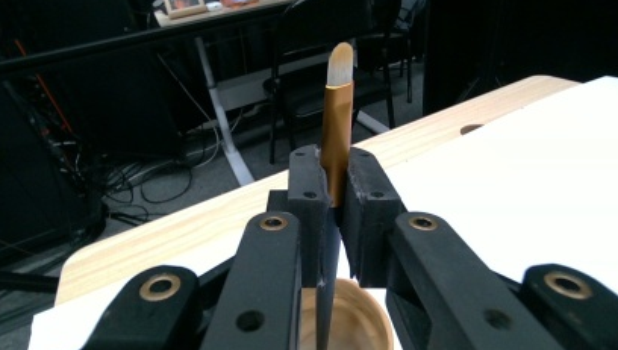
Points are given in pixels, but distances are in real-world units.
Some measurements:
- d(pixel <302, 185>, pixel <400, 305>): 4 centimeters
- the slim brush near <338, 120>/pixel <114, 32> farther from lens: pixel <114, 32>
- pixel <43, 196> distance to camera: 118 centimeters
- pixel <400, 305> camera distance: 8 centimeters
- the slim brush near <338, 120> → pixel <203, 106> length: 188 centimeters
